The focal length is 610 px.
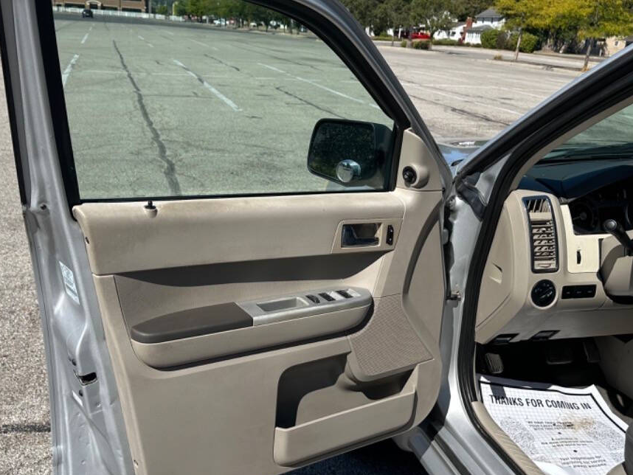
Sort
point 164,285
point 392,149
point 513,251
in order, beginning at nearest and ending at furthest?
point 164,285
point 392,149
point 513,251

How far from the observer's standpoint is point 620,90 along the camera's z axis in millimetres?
1726

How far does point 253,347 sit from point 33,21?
0.97 meters

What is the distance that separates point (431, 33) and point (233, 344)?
180 ft

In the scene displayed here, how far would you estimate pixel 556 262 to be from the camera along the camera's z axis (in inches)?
98.6

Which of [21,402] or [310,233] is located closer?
[310,233]

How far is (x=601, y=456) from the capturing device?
103 inches

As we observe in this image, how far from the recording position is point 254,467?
173cm

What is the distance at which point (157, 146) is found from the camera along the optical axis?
1.99m

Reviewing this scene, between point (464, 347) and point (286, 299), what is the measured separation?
2.62ft

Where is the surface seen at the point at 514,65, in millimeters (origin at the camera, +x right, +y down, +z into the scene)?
(10957, -9562, 34315)

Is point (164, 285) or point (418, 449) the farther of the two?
point (418, 449)

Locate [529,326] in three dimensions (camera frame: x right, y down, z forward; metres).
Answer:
(0.89, 0.37, 2.62)

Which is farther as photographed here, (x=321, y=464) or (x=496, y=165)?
(x=321, y=464)

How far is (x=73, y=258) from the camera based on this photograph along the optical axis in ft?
5.05

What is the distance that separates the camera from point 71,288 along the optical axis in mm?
1643

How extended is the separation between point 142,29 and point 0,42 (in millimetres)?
358

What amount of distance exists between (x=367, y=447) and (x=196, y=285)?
141 centimetres

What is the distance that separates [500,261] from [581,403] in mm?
953

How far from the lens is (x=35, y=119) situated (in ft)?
4.87

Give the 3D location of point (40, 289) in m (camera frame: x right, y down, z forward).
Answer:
(-0.82, 0.16, 1.80)

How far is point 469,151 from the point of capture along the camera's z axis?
113 inches

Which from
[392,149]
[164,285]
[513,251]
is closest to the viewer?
[164,285]
